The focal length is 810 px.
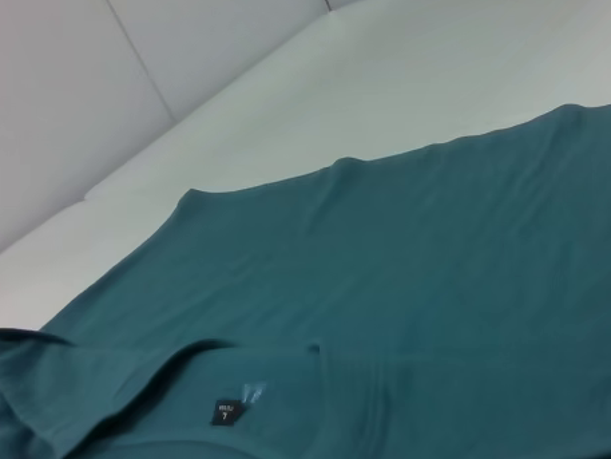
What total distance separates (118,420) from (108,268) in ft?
0.962

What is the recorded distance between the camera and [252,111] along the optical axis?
1036 millimetres

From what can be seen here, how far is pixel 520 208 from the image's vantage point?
0.477 metres

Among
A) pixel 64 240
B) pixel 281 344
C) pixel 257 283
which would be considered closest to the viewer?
pixel 281 344

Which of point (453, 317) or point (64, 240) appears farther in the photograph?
point (64, 240)

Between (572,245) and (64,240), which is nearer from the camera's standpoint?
(572,245)

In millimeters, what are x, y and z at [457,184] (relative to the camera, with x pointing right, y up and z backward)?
(104, 31, -549)

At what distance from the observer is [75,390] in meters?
0.519

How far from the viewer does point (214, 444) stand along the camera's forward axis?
39.8 centimetres

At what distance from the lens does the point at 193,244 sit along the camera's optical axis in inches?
26.85

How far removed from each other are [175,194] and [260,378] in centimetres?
44.0

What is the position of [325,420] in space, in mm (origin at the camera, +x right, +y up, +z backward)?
(9, -89, -377)

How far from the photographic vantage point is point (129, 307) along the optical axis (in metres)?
0.623

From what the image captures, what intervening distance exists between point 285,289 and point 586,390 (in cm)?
25.0

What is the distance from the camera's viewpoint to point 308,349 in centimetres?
44.8

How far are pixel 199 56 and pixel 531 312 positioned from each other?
93.7cm

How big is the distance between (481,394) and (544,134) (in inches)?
10.65

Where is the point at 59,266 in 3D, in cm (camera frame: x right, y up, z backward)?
(-24.3, -3.7, -81.1)

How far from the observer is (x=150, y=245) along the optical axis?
730 millimetres

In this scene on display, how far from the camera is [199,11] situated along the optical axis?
1226 mm

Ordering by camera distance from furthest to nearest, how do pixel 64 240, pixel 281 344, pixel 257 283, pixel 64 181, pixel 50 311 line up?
1. pixel 64 181
2. pixel 64 240
3. pixel 50 311
4. pixel 257 283
5. pixel 281 344

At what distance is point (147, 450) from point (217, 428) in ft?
0.148

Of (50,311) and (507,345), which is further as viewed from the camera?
(50,311)
